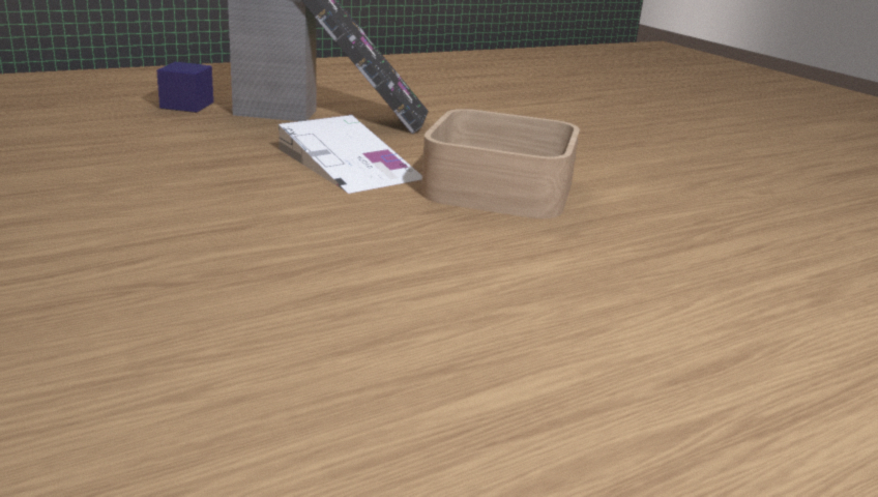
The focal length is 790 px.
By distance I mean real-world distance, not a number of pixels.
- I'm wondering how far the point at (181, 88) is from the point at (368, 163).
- 10.2 inches
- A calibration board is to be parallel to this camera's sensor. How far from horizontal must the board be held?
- 65 deg
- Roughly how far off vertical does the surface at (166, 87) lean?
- 0 deg
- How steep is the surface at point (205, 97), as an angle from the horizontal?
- 90 deg
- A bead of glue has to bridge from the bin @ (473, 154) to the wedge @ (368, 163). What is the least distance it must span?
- 0.2 inches
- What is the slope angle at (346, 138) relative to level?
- 11 deg
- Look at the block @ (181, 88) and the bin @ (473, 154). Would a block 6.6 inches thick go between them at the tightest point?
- yes
